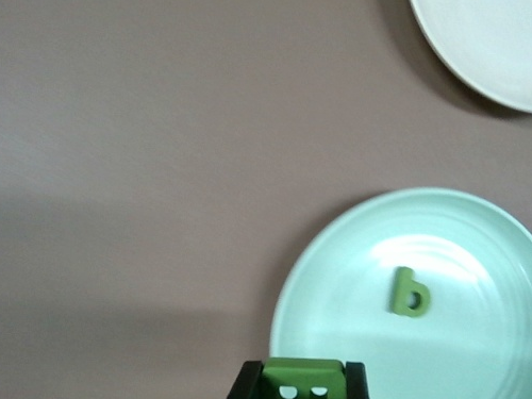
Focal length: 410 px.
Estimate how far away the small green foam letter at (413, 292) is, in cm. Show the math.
Physical size ~ 2.7 cm
Opposite edges: (393, 289), (430, 295)
Size in pixels = sqrt((430 - 393)**2 + (295 - 289)**2) = 37 px
Distance = focal length * physical size / size in pixels = 410 * 2.7 / 37 = 29.9 cm
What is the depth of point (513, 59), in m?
0.285
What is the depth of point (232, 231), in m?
0.262
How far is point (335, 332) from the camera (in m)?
0.271
